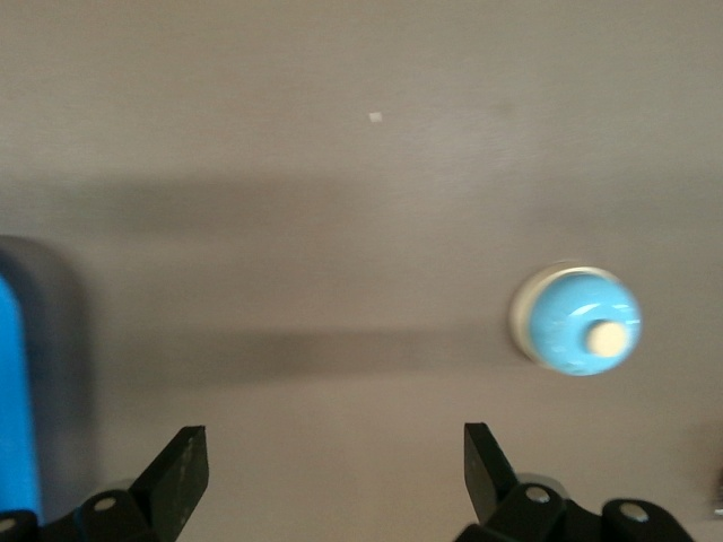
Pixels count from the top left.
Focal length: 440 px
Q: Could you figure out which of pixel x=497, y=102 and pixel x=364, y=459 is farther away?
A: pixel x=364, y=459
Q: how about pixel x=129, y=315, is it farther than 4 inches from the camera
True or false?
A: true
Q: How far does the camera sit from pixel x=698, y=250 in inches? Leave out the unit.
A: 10.3
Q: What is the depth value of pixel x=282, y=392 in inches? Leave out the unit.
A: 10.3
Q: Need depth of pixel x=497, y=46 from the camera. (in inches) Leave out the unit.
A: 9.0
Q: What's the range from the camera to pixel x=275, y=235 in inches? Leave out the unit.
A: 9.4
